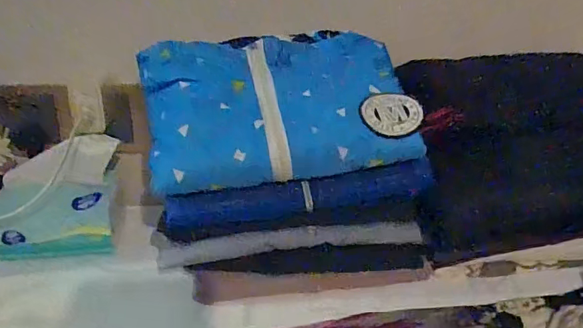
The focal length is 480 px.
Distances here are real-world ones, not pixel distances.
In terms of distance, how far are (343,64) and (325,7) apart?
34.9cm

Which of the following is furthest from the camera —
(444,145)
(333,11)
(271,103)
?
(333,11)

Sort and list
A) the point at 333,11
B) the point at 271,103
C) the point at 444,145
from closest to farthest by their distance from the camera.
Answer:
1. the point at 271,103
2. the point at 444,145
3. the point at 333,11

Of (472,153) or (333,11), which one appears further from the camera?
(333,11)

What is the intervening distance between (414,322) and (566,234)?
20.8 cm

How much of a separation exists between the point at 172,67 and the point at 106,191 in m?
0.175

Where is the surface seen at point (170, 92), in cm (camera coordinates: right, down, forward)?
(-11.2, -6.7, 44.6)

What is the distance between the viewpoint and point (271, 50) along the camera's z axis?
1.650 ft

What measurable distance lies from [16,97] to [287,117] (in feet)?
1.146

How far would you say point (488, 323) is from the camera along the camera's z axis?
0.457m

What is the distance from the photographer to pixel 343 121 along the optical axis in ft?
1.386

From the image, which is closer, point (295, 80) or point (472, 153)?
point (295, 80)

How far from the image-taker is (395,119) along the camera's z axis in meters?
0.421

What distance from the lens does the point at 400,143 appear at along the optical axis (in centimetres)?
41.4

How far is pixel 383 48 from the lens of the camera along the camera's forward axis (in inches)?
20.99

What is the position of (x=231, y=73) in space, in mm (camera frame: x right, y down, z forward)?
(-58, -89, 468)

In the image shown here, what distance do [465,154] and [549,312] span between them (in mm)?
179

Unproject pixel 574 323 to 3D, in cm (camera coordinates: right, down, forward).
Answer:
(26.8, 15.1, 45.4)

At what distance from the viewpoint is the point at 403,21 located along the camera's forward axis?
0.805 meters

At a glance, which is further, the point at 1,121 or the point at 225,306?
the point at 1,121

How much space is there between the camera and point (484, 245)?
53.4 centimetres

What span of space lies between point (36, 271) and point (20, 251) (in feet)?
0.092

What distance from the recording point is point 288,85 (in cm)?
45.8
